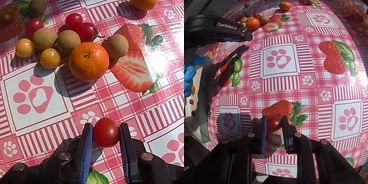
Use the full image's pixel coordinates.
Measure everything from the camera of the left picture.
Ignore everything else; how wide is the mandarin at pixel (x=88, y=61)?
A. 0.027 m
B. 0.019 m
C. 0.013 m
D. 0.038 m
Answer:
D. 0.038 m
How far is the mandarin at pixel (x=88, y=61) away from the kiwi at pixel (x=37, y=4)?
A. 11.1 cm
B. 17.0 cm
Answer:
A. 11.1 cm
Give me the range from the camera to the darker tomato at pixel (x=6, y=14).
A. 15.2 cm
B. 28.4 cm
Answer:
A. 15.2 cm
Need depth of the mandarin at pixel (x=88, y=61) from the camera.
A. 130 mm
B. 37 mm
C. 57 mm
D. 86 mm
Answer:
A. 130 mm
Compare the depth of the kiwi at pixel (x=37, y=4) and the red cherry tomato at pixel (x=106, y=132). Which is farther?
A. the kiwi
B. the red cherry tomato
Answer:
A. the kiwi
